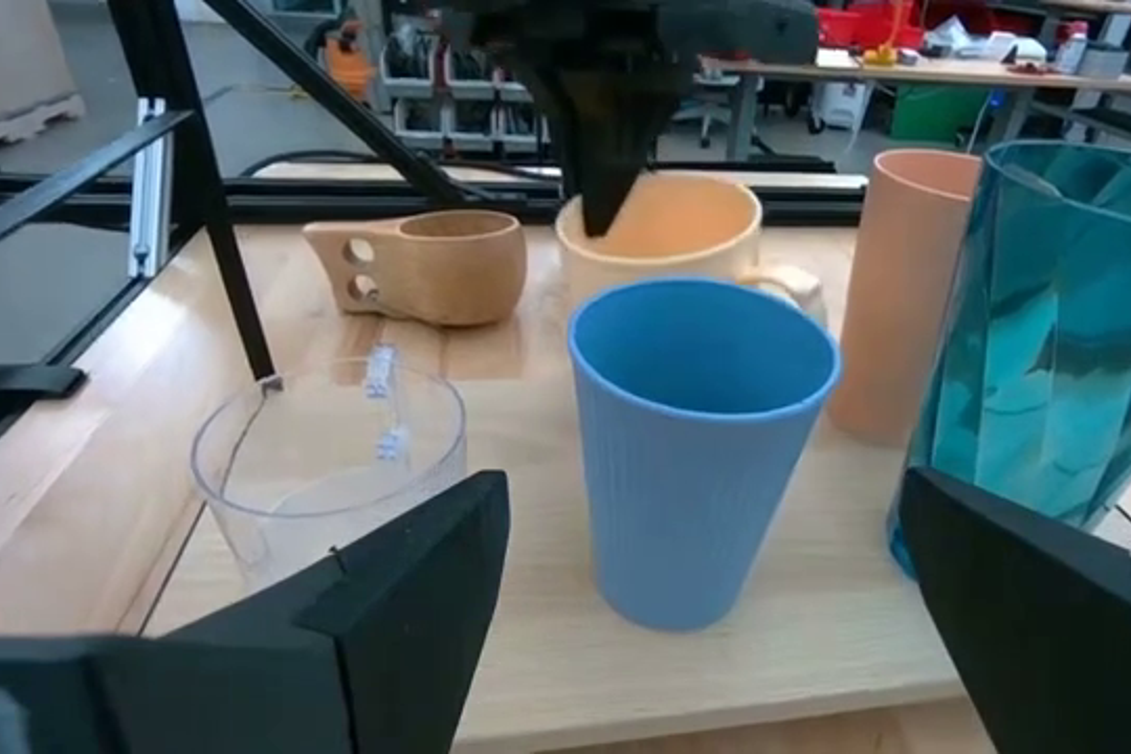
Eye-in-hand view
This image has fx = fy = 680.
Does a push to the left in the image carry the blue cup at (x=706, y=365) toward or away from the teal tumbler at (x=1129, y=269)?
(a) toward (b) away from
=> b
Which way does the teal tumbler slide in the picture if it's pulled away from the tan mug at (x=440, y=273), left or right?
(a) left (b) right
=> b
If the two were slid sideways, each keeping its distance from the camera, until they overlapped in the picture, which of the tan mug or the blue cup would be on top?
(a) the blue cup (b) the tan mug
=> a
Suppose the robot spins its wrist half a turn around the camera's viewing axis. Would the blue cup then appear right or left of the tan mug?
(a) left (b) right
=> a
